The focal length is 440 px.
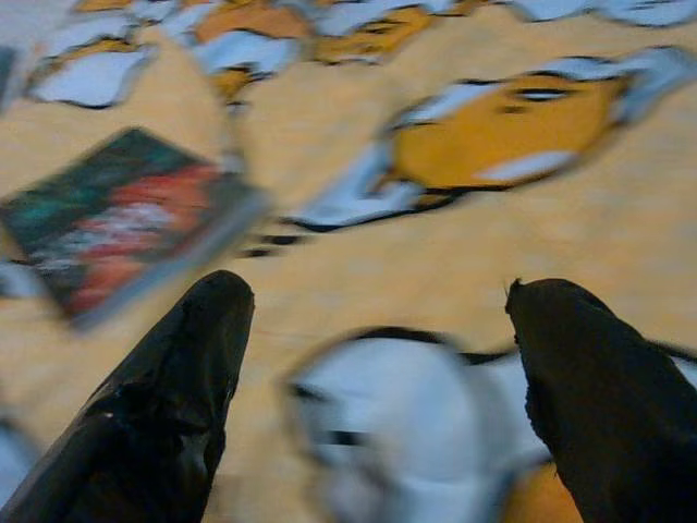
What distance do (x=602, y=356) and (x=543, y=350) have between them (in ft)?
0.050

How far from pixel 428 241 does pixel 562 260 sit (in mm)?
64

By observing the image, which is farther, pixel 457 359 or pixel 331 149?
pixel 331 149

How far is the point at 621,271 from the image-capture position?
0.194 metres

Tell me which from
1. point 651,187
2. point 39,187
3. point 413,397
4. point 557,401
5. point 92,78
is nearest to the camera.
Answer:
point 557,401

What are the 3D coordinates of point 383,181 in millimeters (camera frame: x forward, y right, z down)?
(265, 22, -45)

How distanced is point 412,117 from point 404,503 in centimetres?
23.8

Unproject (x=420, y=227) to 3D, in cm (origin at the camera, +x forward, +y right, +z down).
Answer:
(23.4, 3.9, -1.6)

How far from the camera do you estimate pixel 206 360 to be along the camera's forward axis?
7.4 cm

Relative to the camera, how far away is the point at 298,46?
17.85 inches

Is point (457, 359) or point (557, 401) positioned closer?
point (557, 401)

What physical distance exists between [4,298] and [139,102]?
21.8cm

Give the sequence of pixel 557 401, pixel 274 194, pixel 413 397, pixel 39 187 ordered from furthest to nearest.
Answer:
pixel 39 187
pixel 274 194
pixel 413 397
pixel 557 401

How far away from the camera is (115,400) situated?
61mm

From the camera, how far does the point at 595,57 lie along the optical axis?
0.995 ft

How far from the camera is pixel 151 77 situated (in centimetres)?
42.1

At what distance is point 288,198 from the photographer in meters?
0.275

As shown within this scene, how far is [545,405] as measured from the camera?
85 millimetres

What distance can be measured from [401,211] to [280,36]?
0.340 meters

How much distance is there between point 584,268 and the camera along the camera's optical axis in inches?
7.82

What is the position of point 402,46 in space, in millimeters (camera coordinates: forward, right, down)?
(391, 49, -188)

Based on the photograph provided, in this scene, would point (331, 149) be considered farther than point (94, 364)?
Yes

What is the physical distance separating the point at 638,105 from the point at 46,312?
360mm
